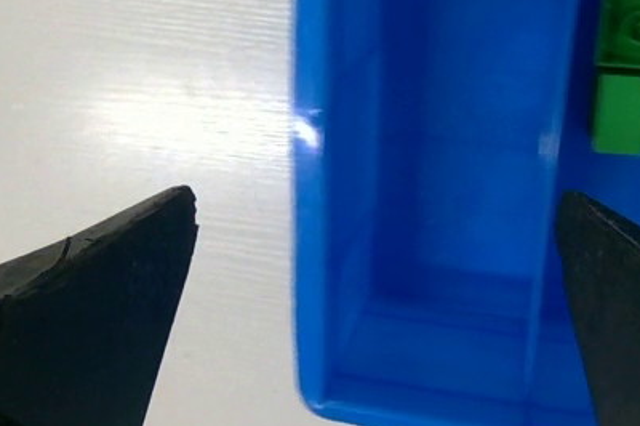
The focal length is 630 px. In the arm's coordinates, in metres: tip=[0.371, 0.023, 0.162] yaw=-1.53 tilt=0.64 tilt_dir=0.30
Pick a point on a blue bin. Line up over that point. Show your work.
Blue bin: at (304, 144)
Going straight down, the gripper lands at: (449, 84)
Gap right in the picture ≈ -0.041 m
Gap up in the picture ≈ -0.008 m
Picture right, in the arm's axes = (cos(yaw), sin(yaw)) = (cos(-1.53), sin(-1.53)) = (0.041, -0.999)
Picture up, in the arm's axes = (-sin(yaw), cos(yaw)) = (0.999, 0.041)
Move = gap right * picture right + gap up * picture up = -0.041 * (0.041, -0.999) + (-0.008) * (0.999, 0.041) = (-0.010, 0.041) m
Goal = tip + move = (0.371, 0.023) + (-0.010, 0.041) = (0.361, 0.064) m
Length of the move = sqrt((-0.010)^2 + 0.041^2) = 0.042 m
Lined up before moving (within 0.02 m)? 0.042 >= 0.02, so no
